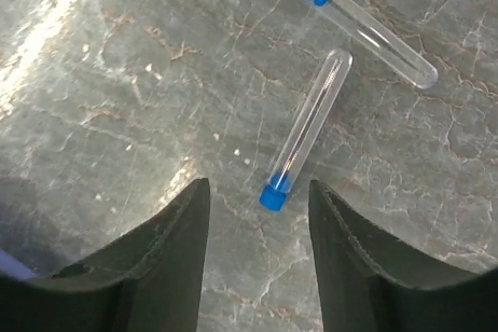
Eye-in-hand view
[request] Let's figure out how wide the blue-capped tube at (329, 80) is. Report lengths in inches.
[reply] 0.5 inches
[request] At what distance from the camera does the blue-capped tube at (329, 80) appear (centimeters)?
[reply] 20.2 centimeters
